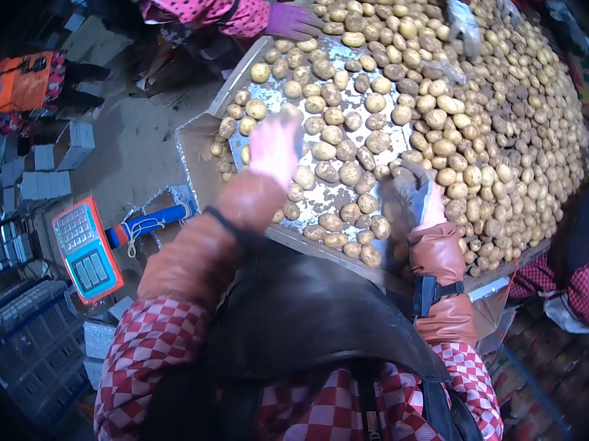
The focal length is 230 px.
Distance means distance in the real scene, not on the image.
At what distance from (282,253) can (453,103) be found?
0.528m

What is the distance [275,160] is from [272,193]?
0.058 meters

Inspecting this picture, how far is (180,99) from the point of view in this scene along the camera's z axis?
126.0 centimetres

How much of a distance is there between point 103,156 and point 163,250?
2121 mm

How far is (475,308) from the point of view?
68.4cm

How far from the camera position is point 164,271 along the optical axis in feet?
0.827

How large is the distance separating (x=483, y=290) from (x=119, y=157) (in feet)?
7.980

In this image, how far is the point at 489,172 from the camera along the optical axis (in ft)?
1.254

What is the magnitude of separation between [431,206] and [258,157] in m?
0.318

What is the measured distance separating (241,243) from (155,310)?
0.563ft

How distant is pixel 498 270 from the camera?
48.1 cm

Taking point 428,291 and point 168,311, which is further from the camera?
point 428,291

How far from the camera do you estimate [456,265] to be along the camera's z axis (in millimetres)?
299

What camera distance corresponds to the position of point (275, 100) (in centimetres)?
48.8

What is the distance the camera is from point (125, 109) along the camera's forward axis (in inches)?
53.51

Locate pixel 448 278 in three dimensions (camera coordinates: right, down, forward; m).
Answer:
(0.255, 0.097, 0.303)

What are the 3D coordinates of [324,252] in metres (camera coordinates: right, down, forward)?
(0.068, 0.072, 0.503)

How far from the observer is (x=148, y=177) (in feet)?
4.748

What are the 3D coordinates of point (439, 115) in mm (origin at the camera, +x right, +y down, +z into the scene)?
(312, -230, 378)
